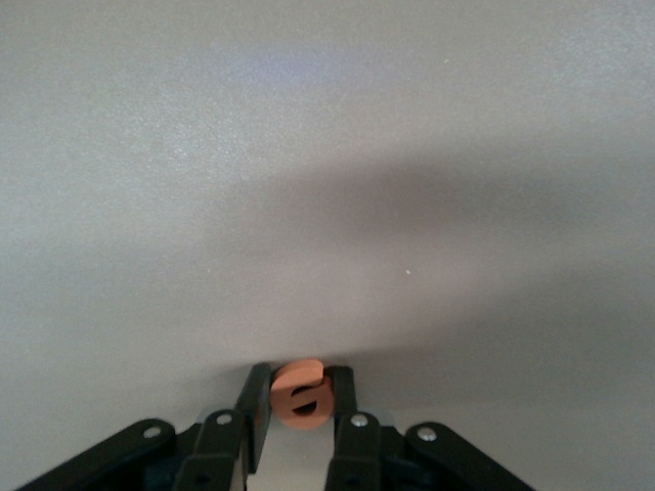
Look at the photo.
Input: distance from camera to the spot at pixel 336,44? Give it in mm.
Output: 134
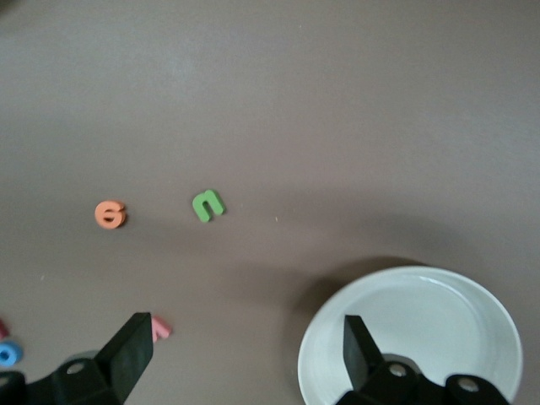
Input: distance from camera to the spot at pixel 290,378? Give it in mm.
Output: 329
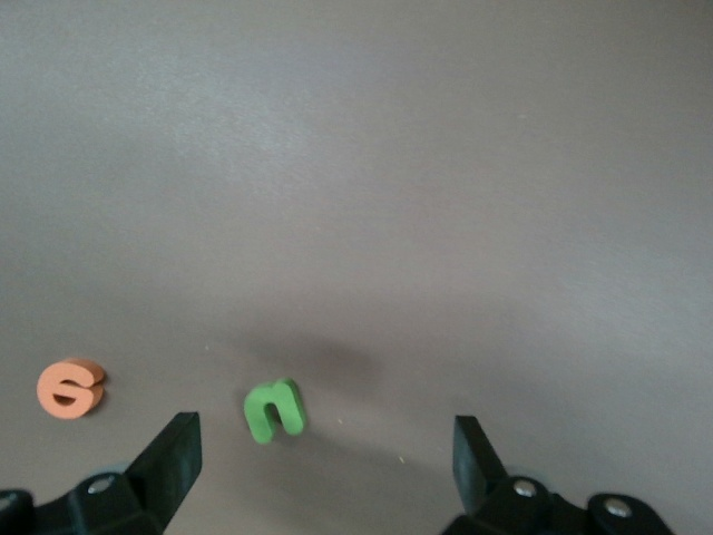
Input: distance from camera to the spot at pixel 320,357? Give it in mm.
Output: 194
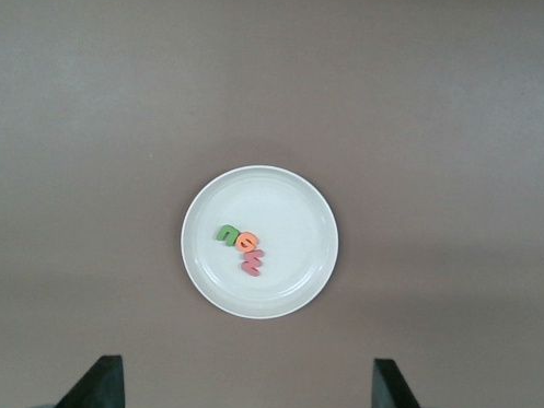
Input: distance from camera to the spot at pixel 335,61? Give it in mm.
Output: 530
